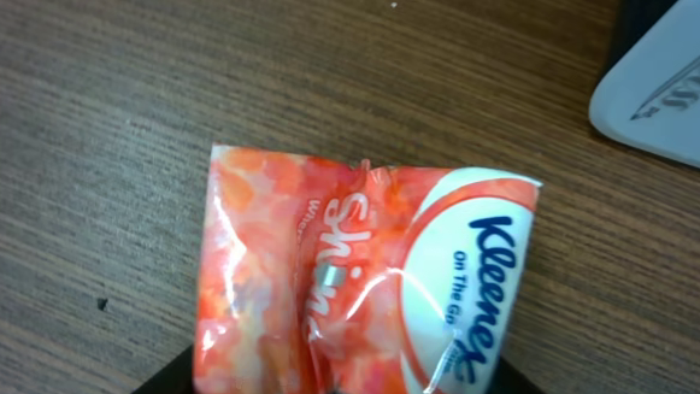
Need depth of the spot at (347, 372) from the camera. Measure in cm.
6.8 cm

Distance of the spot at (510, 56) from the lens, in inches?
4.9 in

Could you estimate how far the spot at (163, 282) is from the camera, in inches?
4.1 in

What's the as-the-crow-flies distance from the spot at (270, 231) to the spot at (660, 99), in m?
0.098 m

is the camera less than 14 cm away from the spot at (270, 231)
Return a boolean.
true

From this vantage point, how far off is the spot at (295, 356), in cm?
6.8 cm

